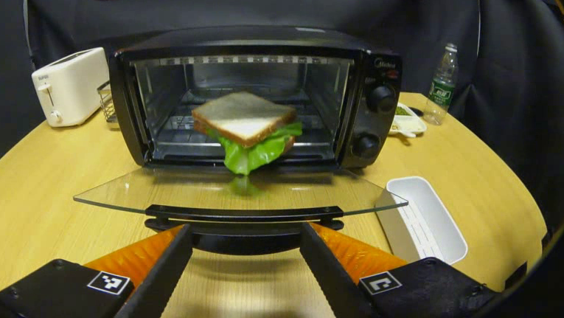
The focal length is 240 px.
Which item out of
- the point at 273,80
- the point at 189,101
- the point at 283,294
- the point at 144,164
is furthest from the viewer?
the point at 273,80

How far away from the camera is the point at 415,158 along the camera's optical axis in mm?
355

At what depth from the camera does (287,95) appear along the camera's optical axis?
1.370ft

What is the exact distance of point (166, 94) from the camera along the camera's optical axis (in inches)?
11.70

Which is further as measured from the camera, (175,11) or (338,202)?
(175,11)

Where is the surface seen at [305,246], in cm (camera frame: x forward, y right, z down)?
(13.7, 1.6, 6.2)

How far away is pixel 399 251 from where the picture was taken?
201mm

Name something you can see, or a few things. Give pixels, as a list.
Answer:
- round wooden desk [24,204]

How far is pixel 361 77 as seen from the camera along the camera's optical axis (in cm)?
21.7

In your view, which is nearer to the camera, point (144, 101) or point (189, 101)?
point (144, 101)

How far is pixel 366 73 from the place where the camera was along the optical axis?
0.701 feet

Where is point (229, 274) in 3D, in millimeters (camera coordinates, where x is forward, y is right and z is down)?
(195, -45, 126)

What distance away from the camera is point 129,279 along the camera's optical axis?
0.225ft

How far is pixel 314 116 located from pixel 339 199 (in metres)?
0.14

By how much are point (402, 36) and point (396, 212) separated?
2.121 feet

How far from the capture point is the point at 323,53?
0.20m

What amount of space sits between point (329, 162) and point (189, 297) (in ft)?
0.77

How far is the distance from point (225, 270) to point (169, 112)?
0.844 feet
